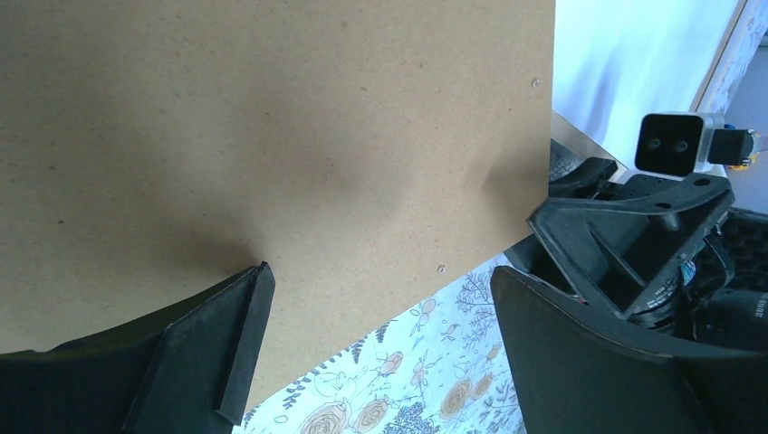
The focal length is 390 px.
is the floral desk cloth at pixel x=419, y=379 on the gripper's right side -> Yes.
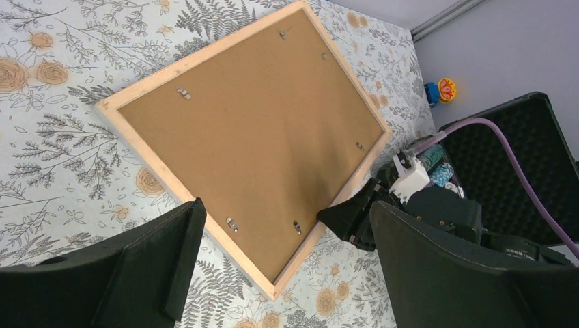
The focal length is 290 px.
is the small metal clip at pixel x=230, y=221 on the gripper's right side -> No.
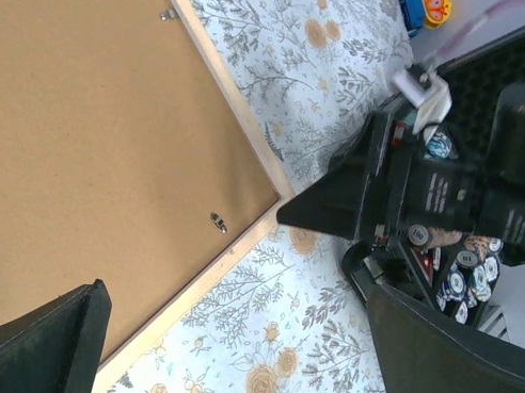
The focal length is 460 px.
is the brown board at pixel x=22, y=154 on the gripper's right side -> No.
